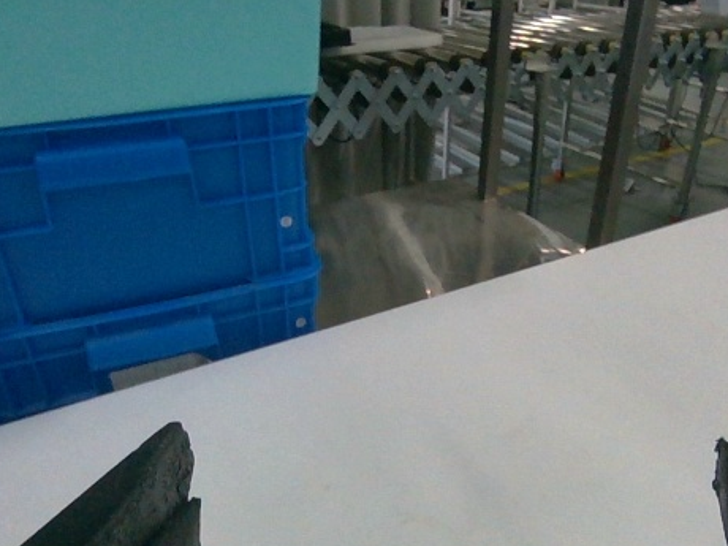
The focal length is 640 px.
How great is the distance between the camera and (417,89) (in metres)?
1.713

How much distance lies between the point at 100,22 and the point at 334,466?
34.1cm

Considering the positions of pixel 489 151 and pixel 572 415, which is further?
pixel 489 151

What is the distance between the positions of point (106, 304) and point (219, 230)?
0.109 meters

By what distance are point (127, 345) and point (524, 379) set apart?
33.8 cm

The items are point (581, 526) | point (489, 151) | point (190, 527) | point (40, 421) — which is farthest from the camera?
point (489, 151)

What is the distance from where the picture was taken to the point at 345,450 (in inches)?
18.26

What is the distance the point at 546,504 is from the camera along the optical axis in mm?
410

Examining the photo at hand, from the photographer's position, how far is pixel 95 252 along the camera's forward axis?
513 millimetres

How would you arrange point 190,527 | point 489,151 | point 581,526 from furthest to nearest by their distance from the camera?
point 489,151, point 581,526, point 190,527

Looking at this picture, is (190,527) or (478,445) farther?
(478,445)

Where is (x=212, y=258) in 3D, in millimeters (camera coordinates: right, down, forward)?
(-128, -12, 557)

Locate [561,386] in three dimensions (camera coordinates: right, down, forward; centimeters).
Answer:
(16.7, 9.7, 52.6)

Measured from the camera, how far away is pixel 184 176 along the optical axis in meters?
0.515

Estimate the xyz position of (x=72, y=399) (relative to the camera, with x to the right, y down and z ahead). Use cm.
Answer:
(-25.0, 11.0, 55.9)

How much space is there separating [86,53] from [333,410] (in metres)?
0.308

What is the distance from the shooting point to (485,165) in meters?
1.571

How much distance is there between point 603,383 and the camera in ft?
1.738

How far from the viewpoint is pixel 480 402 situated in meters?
0.510

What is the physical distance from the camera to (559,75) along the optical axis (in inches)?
79.29

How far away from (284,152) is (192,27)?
4.66 inches

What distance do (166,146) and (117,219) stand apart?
73 millimetres

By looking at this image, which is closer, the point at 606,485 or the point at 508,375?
the point at 606,485
